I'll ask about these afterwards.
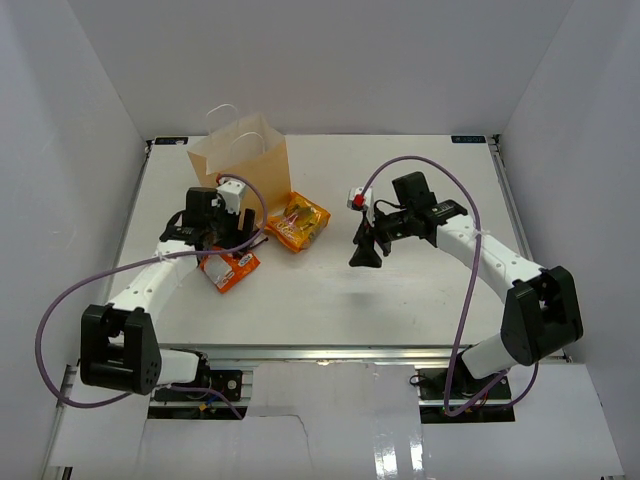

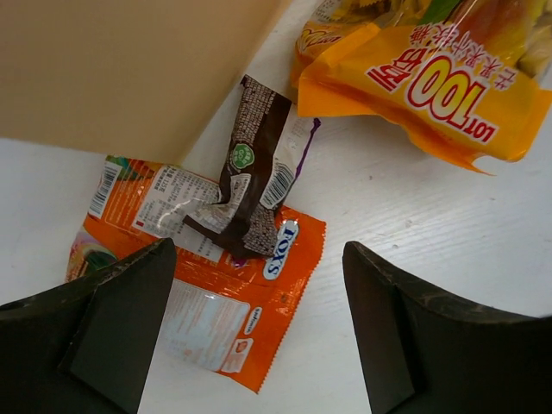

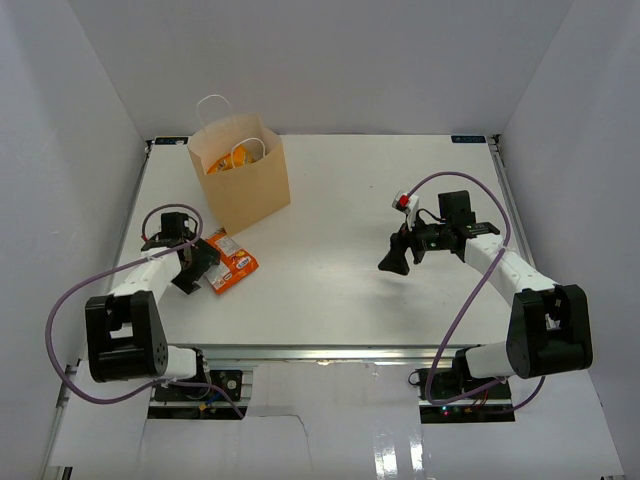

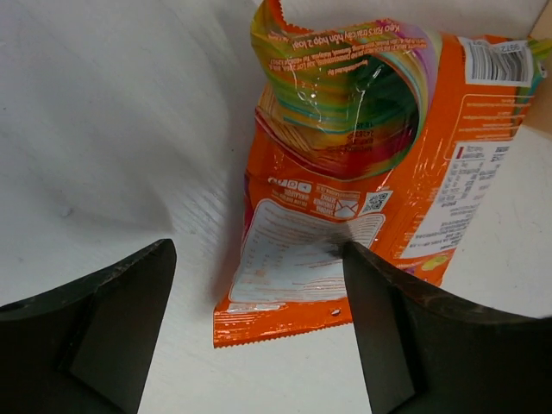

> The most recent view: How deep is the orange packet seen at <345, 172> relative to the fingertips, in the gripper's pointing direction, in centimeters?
1.0 centimeters
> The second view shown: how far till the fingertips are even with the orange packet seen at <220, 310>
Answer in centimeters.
0.9 centimeters
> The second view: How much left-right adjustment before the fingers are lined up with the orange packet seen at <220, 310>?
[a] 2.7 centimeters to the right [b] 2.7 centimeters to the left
[b] 2.7 centimeters to the left
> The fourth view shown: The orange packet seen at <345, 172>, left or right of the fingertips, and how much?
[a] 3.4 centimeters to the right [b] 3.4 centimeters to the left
[a] 3.4 centimeters to the right
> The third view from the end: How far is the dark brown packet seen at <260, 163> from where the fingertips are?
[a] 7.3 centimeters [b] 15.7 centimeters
[a] 7.3 centimeters
